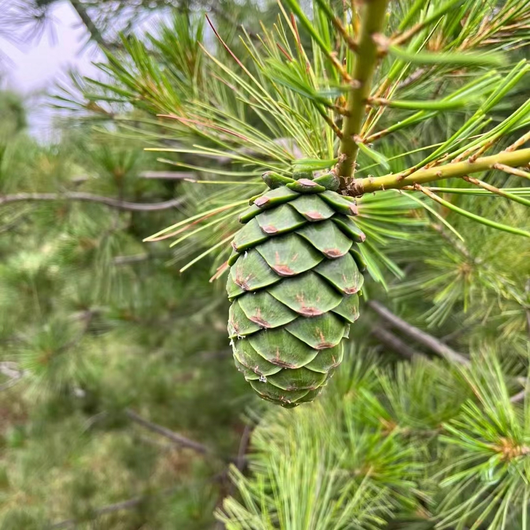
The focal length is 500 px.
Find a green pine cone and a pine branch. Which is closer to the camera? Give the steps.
Green pine cone: pixel (293, 286), depth ≈ 24.9 cm
Pine branch: pixel (418, 335), depth ≈ 51.4 cm
Comparison: 24.9 < 51.4
Closer: green pine cone
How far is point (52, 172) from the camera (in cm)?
54.7
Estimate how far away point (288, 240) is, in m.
0.250
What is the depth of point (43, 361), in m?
0.660
